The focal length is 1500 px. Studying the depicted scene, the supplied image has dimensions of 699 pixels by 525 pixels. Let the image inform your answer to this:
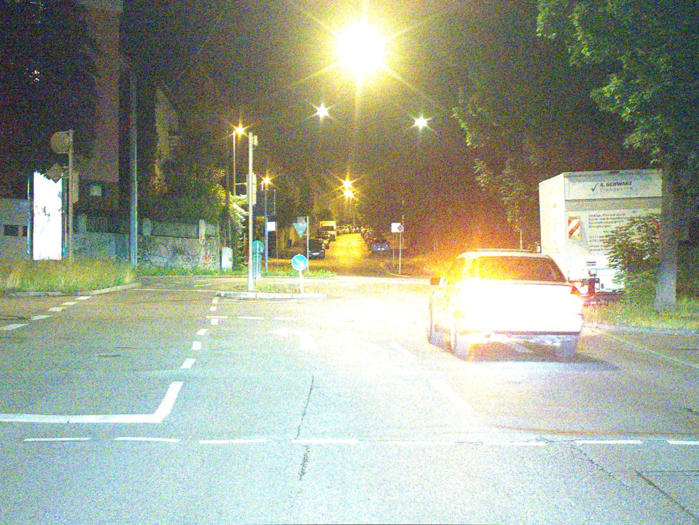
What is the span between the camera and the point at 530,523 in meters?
8.24

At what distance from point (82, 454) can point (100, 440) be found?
31.9 inches

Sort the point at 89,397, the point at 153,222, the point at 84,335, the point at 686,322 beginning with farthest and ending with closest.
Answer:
the point at 153,222, the point at 686,322, the point at 84,335, the point at 89,397

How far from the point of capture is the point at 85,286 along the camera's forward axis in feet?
125

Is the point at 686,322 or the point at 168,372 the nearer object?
the point at 168,372

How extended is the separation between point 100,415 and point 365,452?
3.22 meters

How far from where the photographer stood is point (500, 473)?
10099 mm

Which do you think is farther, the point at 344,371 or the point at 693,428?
the point at 344,371

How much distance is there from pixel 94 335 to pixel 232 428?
11245 mm

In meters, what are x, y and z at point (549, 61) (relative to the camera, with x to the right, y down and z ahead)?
(5.73, -5.70, 42.87)

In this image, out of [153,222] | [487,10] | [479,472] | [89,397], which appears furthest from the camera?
[153,222]

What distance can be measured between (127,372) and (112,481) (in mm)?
7819

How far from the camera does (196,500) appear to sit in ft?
29.7

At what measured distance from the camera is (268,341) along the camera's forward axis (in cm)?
2266

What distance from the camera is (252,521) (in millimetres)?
8360

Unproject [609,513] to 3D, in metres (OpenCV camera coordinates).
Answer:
(1.50, 1.44, 8.65)

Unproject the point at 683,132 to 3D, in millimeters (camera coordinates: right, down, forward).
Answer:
(6370, -2454, 28503)

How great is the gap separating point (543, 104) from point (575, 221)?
1050cm

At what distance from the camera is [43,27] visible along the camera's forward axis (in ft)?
164

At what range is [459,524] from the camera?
8.21 meters

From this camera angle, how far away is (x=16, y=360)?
18672 millimetres

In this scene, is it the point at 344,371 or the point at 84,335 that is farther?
the point at 84,335

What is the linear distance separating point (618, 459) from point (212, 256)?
62765 millimetres
